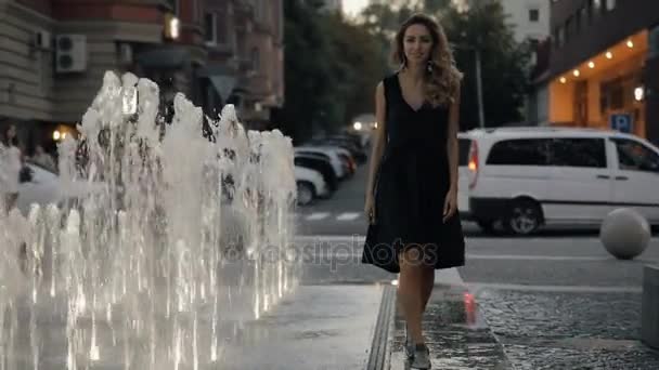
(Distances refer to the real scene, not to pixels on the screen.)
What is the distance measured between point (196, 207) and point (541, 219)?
10.5 meters

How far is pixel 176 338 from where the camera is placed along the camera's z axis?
25.8ft

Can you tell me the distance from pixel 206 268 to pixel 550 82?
4893cm

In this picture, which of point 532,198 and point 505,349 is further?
point 532,198

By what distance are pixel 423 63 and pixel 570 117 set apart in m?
53.6

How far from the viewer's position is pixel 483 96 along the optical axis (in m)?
67.8

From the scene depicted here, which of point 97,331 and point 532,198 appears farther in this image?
point 532,198

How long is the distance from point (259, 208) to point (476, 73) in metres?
52.1

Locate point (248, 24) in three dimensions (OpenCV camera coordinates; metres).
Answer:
(-4.14, -8.25, 59.03)

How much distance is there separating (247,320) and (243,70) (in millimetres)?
48677

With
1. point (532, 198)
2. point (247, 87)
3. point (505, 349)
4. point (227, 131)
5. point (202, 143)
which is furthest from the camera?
point (247, 87)

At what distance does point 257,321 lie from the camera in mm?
8711

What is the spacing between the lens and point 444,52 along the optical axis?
657 cm

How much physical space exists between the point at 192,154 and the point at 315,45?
64.5 meters

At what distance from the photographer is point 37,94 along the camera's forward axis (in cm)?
3133

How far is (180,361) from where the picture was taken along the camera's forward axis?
708 centimetres

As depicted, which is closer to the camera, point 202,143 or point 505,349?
point 505,349

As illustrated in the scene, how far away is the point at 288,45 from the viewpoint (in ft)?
242

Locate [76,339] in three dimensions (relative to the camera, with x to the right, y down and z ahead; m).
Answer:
(-1.74, 1.06, 7.90)

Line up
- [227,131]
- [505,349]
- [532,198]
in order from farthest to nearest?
[532,198], [227,131], [505,349]

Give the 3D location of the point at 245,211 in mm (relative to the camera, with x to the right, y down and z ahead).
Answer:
(-1130, 357, 15484)

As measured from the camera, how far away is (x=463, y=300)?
1003 cm

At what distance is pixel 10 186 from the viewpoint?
15.4 metres
